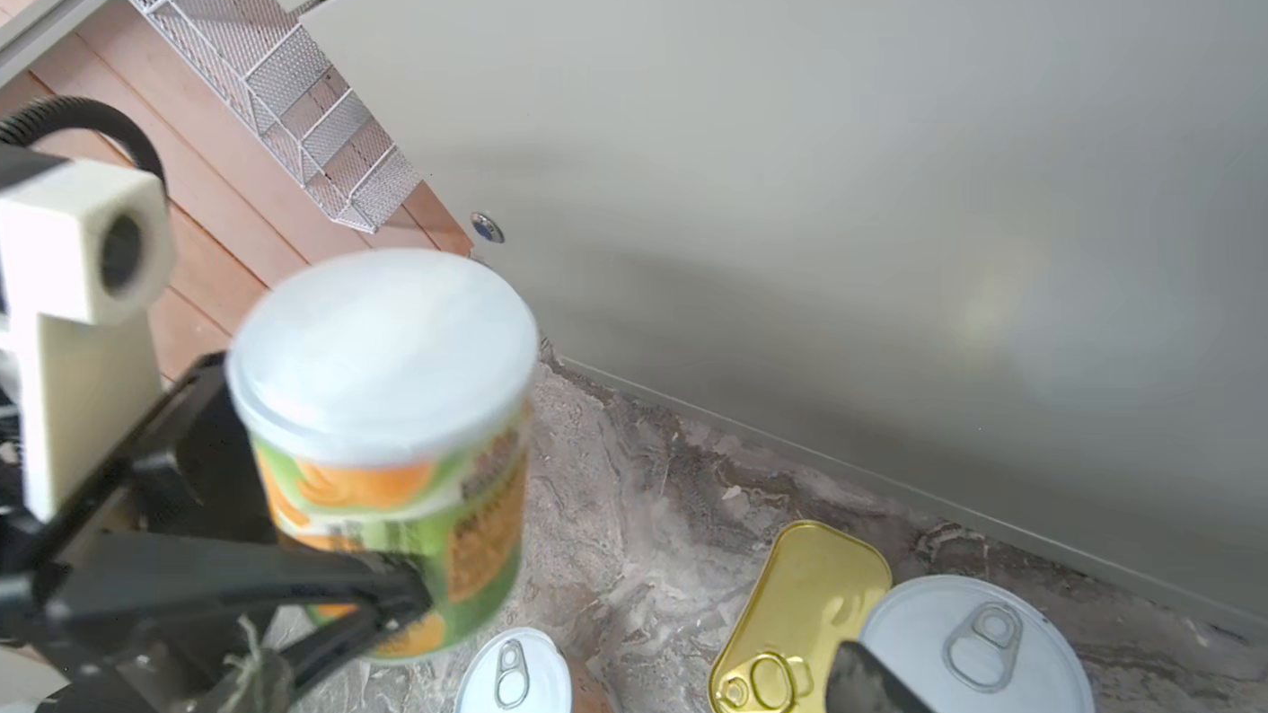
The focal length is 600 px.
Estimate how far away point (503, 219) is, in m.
0.386
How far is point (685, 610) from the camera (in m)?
0.361
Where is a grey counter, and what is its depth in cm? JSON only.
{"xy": [650, 512], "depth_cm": 41.4}
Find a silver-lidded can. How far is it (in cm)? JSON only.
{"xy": [981, 674], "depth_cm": 22.7}
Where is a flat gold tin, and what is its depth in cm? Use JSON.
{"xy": [804, 638], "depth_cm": 27.6}
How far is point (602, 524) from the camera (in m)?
0.429
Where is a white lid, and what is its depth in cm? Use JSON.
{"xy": [383, 441], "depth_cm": 13.0}
